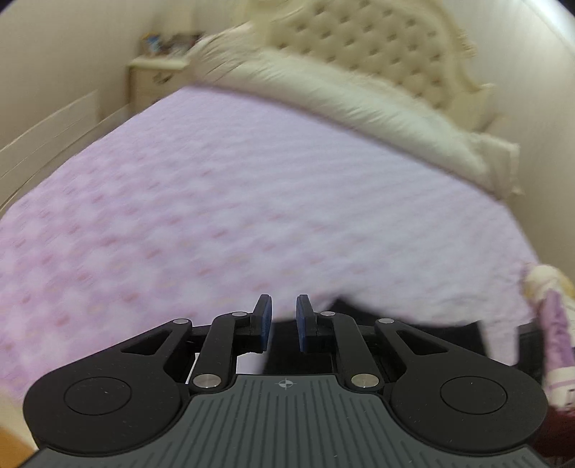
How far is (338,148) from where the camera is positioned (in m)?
0.810

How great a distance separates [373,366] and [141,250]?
396 mm

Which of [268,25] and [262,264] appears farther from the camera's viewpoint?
[268,25]

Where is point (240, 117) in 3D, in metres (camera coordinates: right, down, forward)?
(-0.134, -0.418, 0.805)

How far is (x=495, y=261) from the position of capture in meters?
0.642

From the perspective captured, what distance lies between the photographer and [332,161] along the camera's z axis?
0.728 m

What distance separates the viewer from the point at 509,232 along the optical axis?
2.701ft

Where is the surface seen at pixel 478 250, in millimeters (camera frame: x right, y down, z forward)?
(592, 18, 645)

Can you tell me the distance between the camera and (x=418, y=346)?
78 millimetres

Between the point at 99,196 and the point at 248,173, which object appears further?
the point at 248,173

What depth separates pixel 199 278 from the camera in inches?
14.69

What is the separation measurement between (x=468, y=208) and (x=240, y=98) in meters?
0.972

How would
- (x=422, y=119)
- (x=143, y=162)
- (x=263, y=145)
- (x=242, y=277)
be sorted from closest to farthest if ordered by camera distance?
(x=242, y=277), (x=143, y=162), (x=263, y=145), (x=422, y=119)

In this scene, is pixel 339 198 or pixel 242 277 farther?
pixel 339 198

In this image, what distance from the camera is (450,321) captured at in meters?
0.440

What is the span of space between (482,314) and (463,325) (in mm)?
100

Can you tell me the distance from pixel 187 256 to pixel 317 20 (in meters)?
1.601

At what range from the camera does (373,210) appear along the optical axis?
23.88 inches

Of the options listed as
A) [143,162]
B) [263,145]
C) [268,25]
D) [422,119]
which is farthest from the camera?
[268,25]

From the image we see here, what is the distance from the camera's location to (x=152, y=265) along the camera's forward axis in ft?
1.200

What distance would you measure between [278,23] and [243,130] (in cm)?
112.8

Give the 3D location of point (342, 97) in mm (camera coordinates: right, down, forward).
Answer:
(238, -576, 913)

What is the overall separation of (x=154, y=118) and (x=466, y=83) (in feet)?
5.997
